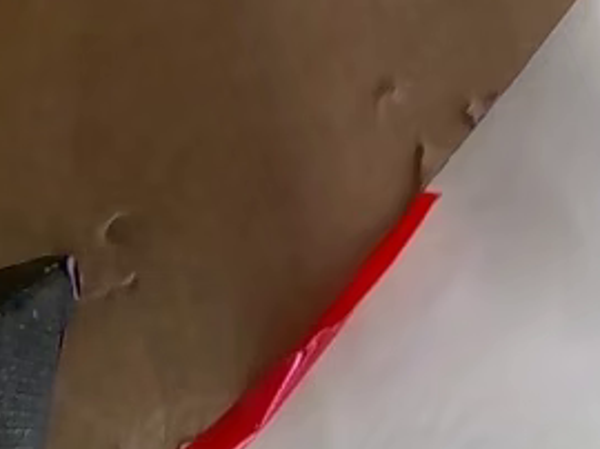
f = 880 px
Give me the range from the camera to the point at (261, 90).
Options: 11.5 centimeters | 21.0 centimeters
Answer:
11.5 centimeters
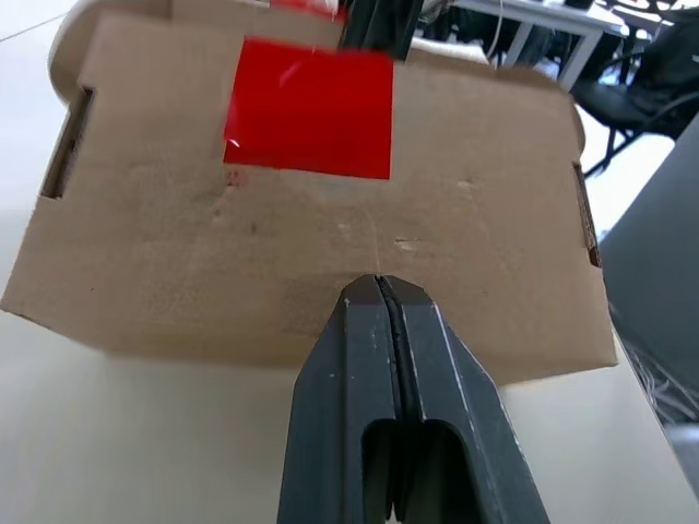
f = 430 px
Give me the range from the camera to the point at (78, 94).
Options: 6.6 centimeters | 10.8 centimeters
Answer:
10.8 centimeters
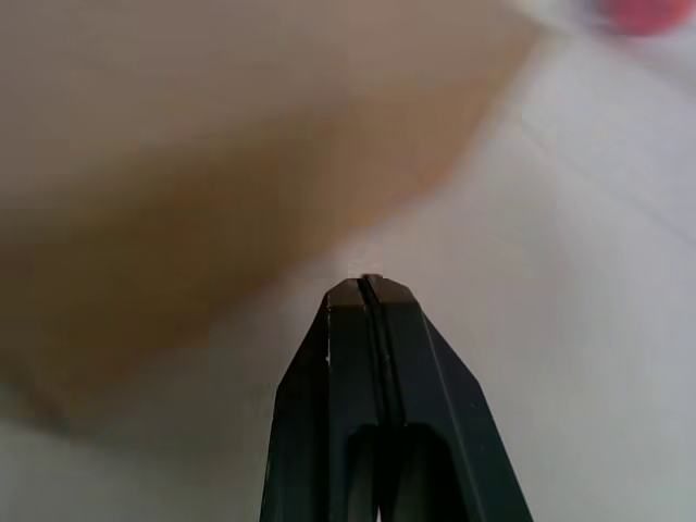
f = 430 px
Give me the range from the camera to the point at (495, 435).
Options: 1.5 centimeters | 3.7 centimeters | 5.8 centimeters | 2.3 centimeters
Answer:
5.8 centimeters
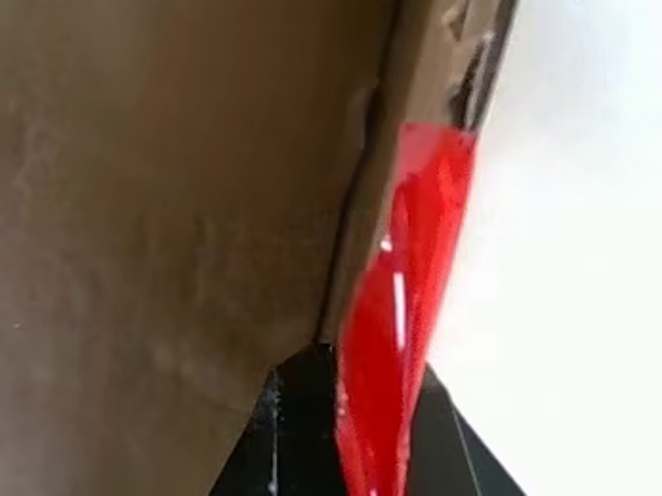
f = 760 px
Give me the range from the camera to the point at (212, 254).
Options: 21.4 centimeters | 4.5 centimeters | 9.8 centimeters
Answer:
9.8 centimeters
